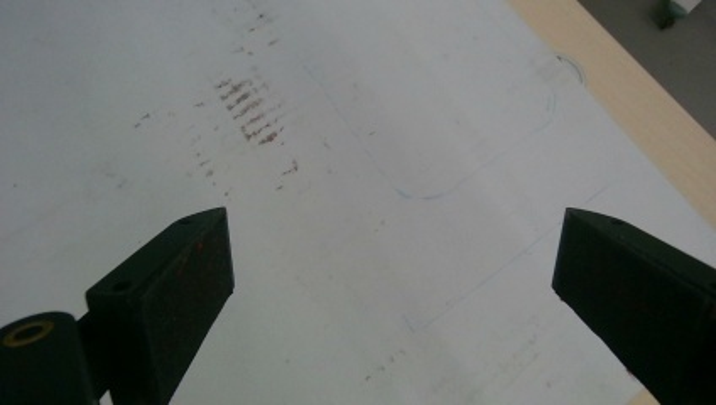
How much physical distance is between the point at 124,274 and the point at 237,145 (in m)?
0.249

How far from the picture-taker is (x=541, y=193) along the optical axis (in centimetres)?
30.2

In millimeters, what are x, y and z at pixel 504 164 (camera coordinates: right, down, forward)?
(123, -31, 307)

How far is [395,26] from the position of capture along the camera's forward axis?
0.342 metres

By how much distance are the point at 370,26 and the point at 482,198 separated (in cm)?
18.9

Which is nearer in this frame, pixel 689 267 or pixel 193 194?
pixel 689 267

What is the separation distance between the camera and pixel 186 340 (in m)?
0.073

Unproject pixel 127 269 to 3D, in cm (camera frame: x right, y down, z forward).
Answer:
(-4.2, 1.2, 6.7)

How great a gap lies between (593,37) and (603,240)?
381 millimetres

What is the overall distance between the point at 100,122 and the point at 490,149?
12.83 inches

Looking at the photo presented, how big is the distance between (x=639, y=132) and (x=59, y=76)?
513 millimetres

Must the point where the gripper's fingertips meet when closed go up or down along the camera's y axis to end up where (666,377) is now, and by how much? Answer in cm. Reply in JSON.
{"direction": "down", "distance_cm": 2.6}

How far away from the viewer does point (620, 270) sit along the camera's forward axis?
0.249 ft

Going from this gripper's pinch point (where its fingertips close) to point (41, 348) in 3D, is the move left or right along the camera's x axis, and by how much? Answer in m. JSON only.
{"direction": "left", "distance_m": 0.054}

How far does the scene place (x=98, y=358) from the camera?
0.199 ft

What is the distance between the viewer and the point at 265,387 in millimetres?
251

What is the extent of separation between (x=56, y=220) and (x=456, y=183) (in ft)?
1.025

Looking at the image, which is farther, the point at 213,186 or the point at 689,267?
the point at 213,186

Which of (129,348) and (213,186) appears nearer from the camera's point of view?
(129,348)

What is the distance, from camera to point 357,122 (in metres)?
0.311

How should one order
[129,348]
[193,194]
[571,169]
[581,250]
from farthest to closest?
[571,169], [193,194], [581,250], [129,348]

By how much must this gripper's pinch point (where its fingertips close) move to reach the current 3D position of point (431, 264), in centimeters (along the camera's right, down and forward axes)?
(4.8, 4.1, 16.8)

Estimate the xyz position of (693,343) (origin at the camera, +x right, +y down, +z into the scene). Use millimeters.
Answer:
(56, 24, 61)

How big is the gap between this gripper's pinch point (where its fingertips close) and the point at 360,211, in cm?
17.7

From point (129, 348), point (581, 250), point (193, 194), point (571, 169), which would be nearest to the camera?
point (129, 348)

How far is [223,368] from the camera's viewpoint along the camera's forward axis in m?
0.253

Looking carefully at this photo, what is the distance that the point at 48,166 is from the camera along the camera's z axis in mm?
288
